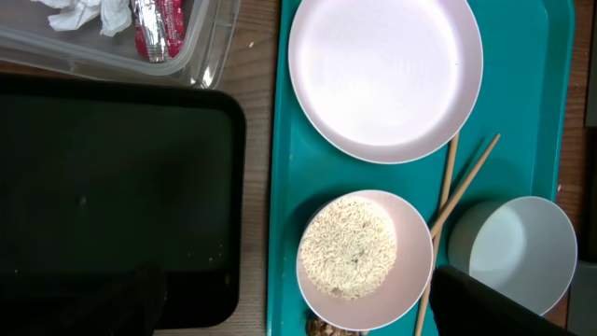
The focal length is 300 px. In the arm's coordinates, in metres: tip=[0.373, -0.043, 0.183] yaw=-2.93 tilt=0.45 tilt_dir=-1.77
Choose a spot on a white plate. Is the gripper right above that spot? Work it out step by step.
White plate: pixel (386, 54)
Where the gripper would land: (260, 196)
Error right in the picture ≈ 0.118 m
Error up in the picture ≈ 0.133 m
Picture right, in the arm's axes = (cos(yaw), sin(yaw)) = (cos(-2.93), sin(-2.93)) = (-0.978, -0.210)
Picture up, in the arm's axes = (-sin(yaw), cos(yaw)) = (0.210, -0.978)
Move = error right * picture right + error up * picture up = 0.118 * (-0.978, -0.210) + 0.133 * (0.210, -0.978) = (-0.087, -0.155) m
Target = tip + move = (0.373, -0.043) + (-0.087, -0.155) = (0.286, -0.198) m
Length of the move = sqrt((-0.087)^2 + (-0.155)^2) = 0.178 m
Lined up (within 0.02 m)? 0.178 >= 0.02, so no
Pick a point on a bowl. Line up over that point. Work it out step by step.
Bowl: pixel (513, 237)
Where the gripper would land: (260, 196)
Error right in the picture ≈ 0.271 m
Error up in the picture ≈ -0.049 m
Picture right, in the arm's axes = (cos(yaw), sin(yaw)) = (cos(-2.93), sin(-2.93)) = (-0.978, -0.210)
Picture up, in the arm's axes = (-sin(yaw), cos(yaw)) = (0.210, -0.978)
Move = error right * picture right + error up * picture up = 0.271 * (-0.978, -0.210) + (-0.049) * (0.210, -0.978) = (-0.275, -0.009) m
Target = tip + move = (0.373, -0.043) + (-0.275, -0.009) = (0.098, -0.052) m
Length of the move = sqrt((-0.275)^2 + (-0.009)^2) = 0.275 m
Lined up already (within 0.02 m)? 0.275 >= 0.02, so no
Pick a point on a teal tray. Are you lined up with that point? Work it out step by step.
Teal tray: pixel (525, 26)
Where the gripper would land: (260, 196)
Error right in the picture ≈ 0.277 m
Error up in the picture ≈ 0.175 m
Picture right, in the arm's axes = (cos(yaw), sin(yaw)) = (cos(-2.93), sin(-2.93)) = (-0.978, -0.210)
Picture up, in the arm's axes = (-sin(yaw), cos(yaw)) = (0.210, -0.978)
Move = error right * picture right + error up * picture up = 0.277 * (-0.978, -0.210) + 0.175 * (0.210, -0.978) = (-0.234, -0.229) m
Target = tip + move = (0.373, -0.043) + (-0.234, -0.229) = (0.139, -0.272) m
Length of the move = sqrt((-0.234)^2 + (-0.229)^2) = 0.327 m
Lined up (within 0.02 m)? 0.327 >= 0.02, so no
